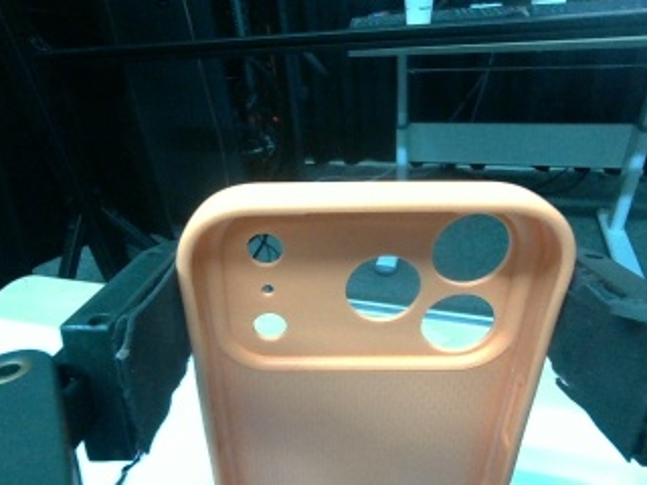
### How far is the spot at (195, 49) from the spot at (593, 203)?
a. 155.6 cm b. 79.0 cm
a

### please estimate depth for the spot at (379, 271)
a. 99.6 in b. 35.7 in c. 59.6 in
c

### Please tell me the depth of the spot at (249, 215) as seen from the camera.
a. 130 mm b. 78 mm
b

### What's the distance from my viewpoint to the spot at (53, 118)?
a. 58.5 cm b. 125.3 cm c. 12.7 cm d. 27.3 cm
b

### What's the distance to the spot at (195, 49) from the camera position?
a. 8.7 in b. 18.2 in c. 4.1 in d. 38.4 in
d

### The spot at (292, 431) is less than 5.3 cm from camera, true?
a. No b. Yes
a

